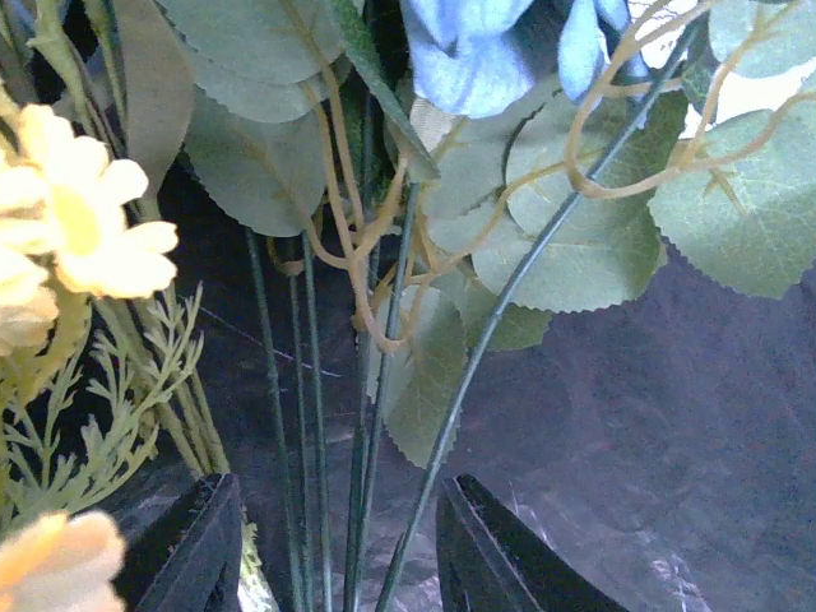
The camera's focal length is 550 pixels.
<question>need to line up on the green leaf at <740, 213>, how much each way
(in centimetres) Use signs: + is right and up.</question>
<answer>[8.5, 4.0]</answer>
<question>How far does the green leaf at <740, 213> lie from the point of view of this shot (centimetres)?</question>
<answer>11.6</answer>
